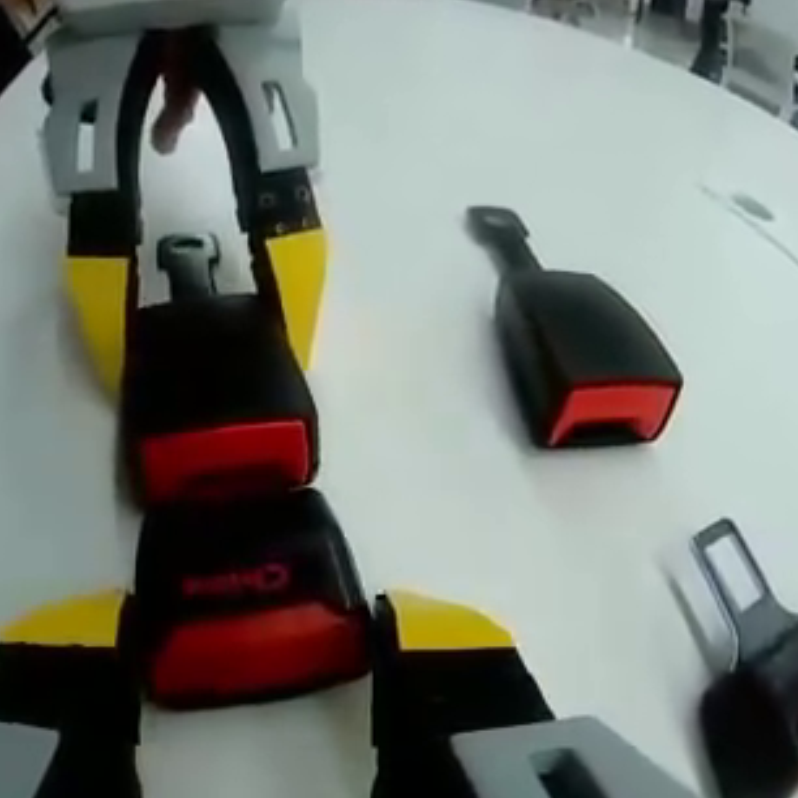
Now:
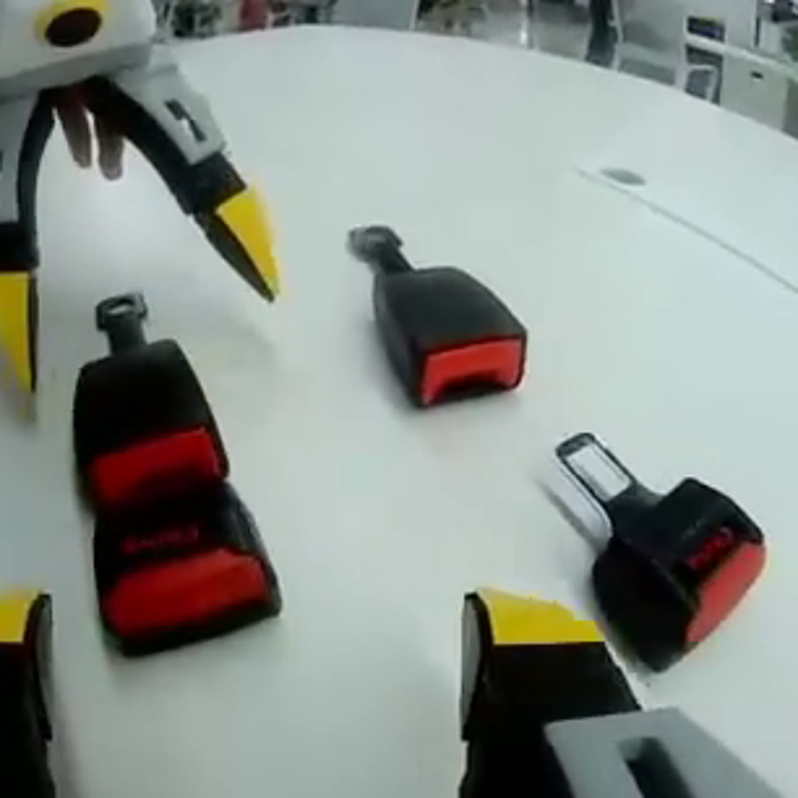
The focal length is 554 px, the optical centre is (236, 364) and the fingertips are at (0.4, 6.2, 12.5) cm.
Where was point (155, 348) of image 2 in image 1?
[228, 302]
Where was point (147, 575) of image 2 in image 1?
[212, 626]
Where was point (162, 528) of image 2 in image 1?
[239, 566]
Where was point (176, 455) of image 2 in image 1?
[258, 447]
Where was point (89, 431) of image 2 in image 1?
[142, 395]
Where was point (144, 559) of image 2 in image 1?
[211, 605]
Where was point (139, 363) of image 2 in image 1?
[211, 321]
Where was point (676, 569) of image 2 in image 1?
out of view
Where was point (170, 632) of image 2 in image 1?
[230, 695]
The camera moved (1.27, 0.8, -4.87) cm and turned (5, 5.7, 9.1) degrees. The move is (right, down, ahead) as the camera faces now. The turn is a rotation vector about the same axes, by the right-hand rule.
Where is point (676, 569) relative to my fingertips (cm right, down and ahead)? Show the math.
Match in image 1: out of view, so can't triangulate
Depth ≈ 10.6 cm
Right of the camera ≈ 11.9 cm
Down from the camera ≈ 5.6 cm
From the fingertips = (right, down, depth) - fingertips = (11.9, 5.6, 10.6) - (0.4, 6.2, 12.5) = (11.5, -0.6, -1.9) cm
Is that point where the fingertips would close? no
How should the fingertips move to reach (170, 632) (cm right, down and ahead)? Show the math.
Match in image 1: (230, 695)
Lens distortion: too large to triangulate
Depth ≈ 14.2 cm
Right of the camera ≈ -1.8 cm
Down from the camera ≈ 7.6 cm
From the fingertips = (right, down, depth) - fingertips = (-1.8, 7.6, 14.2) - (0.4, 6.2, 12.5) = (-2.2, 1.4, 1.7) cm
Is that point where the fingertips would close? no
